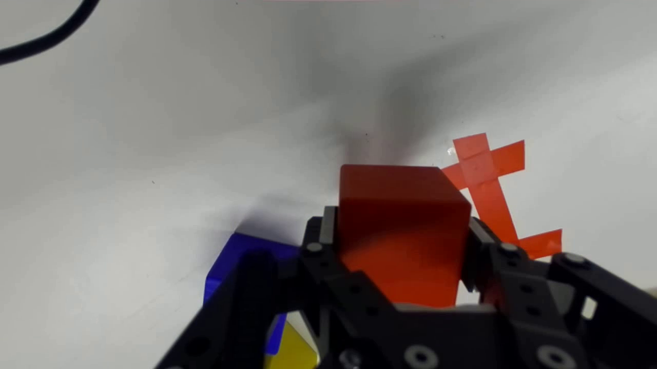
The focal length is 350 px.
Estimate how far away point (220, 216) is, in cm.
24.1
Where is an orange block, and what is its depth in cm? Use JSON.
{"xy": [404, 208], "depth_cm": 13.5}
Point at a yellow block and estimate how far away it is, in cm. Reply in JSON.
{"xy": [293, 349], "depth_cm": 26.0}
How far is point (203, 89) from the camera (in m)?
0.208
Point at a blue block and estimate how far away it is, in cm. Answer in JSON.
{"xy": [243, 242], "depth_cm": 23.6}
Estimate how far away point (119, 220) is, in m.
0.249
